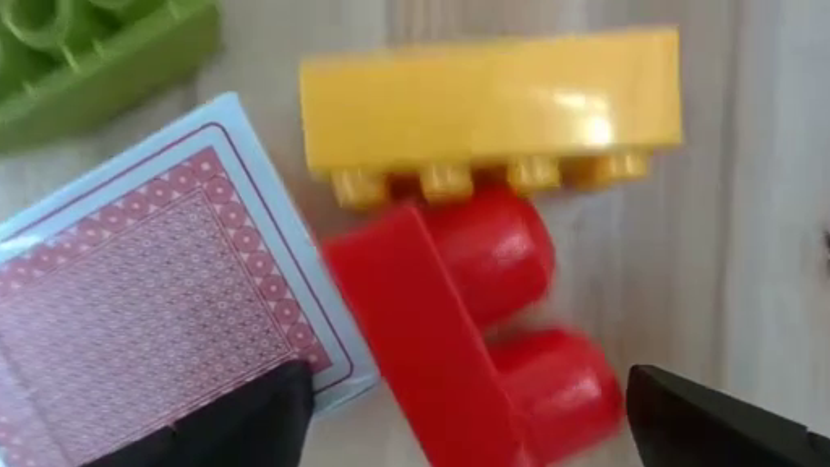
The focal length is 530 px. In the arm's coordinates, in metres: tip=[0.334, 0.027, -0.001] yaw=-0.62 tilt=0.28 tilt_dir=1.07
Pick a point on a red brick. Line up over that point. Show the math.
Red brick: pixel (467, 381)
Going straight down, the gripper lands at: (472, 383)
Error right in the image ≈ -0.002 m
Error up in the image ≈ 0.005 m
Image right, in the arm's axes = (cos(yaw), sin(yaw)) = (cos(-0.62), sin(-0.62)) = (0.814, -0.581)
Image up, in the arm's axes = (-sin(yaw), cos(yaw)) = (0.581, 0.814)
Move = error right · image right + error up · image up = -0.002 · (0.814, -0.581) + 0.005 · (0.581, 0.814) = (0.001, 0.005) m
Goal = tip + move = (0.334, 0.027) + (0.001, 0.005) = (0.335, 0.032) m
Distance to move = √(0.001² + 0.005²) = 0.005 m
Lined up before the move (within 0.02 m)? 0.005 < 0.02, so yes
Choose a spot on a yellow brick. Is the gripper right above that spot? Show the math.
Yellow brick: pixel (493, 99)
Going straight down, the gripper lands at: (472, 383)
Error right in the image ≈ 0.002 m
Error up in the image ≈ 0.051 m
Image right, in the arm's axes = (cos(yaw), sin(yaw)) = (cos(-0.62), sin(-0.62)) = (0.814, -0.581)
Image up, in the arm's axes = (-sin(yaw), cos(yaw)) = (0.581, 0.814)
Move = error right · image right + error up · image up = 0.002 · (0.814, -0.581) + 0.051 · (0.581, 0.814) = (0.031, 0.040) m
Goal = tip + move = (0.334, 0.027) + (0.031, 0.040) = (0.365, 0.067) m
Distance to move = √(0.031² + 0.040²) = 0.051 m
Lined up (within 0.02 m)? 0.051 ≥ 0.02, so no
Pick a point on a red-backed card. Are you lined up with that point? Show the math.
Red-backed card: pixel (114, 325)
Going straight down, the gripper lands at: (472, 383)
Error right in the image ≈ -0.070 m
Error up in the image ≈ 0.012 m
Image right, in the arm's axes = (cos(yaw), sin(yaw)) = (cos(-0.62), sin(-0.62)) = (0.814, -0.581)
Image up, in the arm's axes = (-sin(yaw), cos(yaw)) = (0.581, 0.814)
Move = error right · image right + error up · image up = -0.070 · (0.814, -0.581) + 0.012 · (0.581, 0.814) = (-0.050, 0.050) m
Goal = tip + move = (0.334, 0.027) + (-0.050, 0.050) = (0.284, 0.077) m
Distance to move = √((-0.050)² + 0.050²) = 0.071 m
Lined up (within 0.02 m)? 0.071 ≥ 0.02, so no
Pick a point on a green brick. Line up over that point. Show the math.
Green brick: pixel (47, 59)
Going straight down, the gripper lands at: (472, 383)
Error right in the image ≈ -0.082 m
Error up in the image ≈ 0.063 m
Image right, in the arm's axes = (cos(yaw), sin(yaw)) = (cos(-0.62), sin(-0.62)) = (0.814, -0.581)
Image up, in the arm's axes = (-sin(yaw), cos(yaw)) = (0.581, 0.814)
Move = error right · image right + error up · image up = -0.082 · (0.814, -0.581) + 0.063 · (0.581, 0.814) = (-0.030, 0.099) m
Goal = tip + move = (0.334, 0.027) + (-0.030, 0.099) = (0.304, 0.126) m
Distance to move = √((-0.030)² + 0.099²) = 0.103 m
Lined up before the move (within 0.02 m)? 0.103 ≥ 0.02, so no
